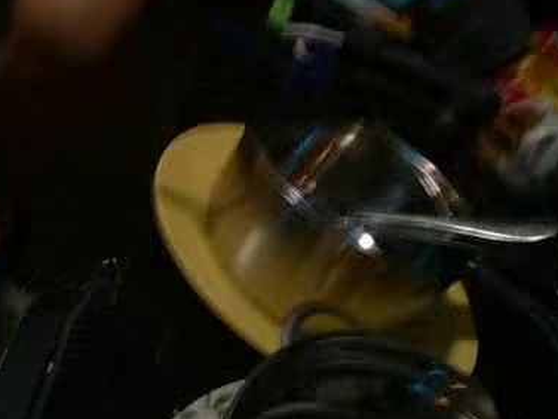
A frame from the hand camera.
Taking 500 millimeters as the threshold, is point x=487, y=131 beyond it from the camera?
Yes.

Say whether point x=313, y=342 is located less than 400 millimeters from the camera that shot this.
Yes.

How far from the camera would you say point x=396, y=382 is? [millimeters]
248

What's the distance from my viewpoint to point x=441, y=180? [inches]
15.7

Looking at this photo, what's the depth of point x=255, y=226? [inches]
12.1

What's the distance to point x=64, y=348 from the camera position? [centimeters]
7.7

